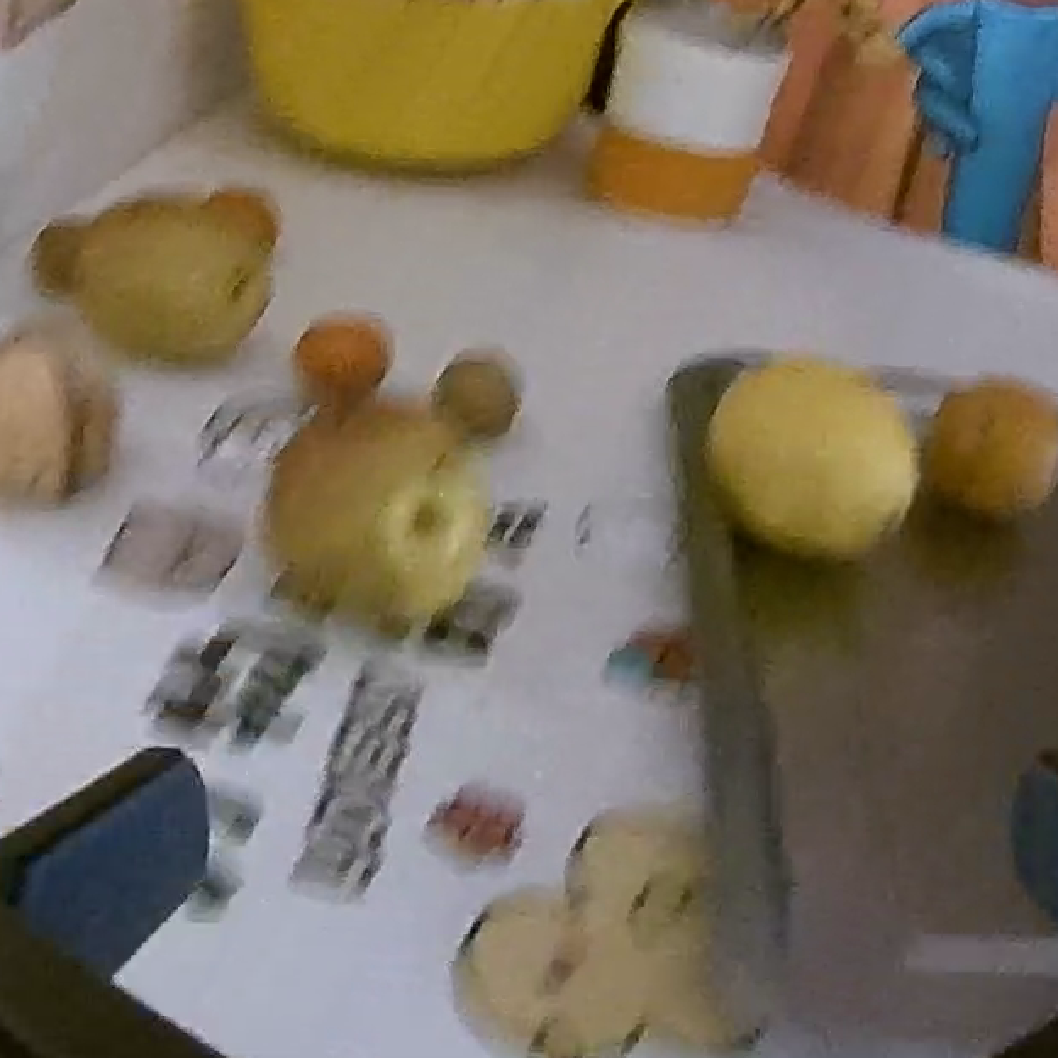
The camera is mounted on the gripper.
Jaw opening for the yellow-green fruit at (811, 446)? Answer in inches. Around 2.4 in
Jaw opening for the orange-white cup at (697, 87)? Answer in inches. Around 3.0 in
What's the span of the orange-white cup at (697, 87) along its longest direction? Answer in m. Around 0.109 m
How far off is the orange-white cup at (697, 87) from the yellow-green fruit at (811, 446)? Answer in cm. Around 27.5 cm
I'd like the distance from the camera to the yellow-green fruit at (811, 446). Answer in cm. Around 34.5 cm
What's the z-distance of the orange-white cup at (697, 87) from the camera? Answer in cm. Around 56.3 cm
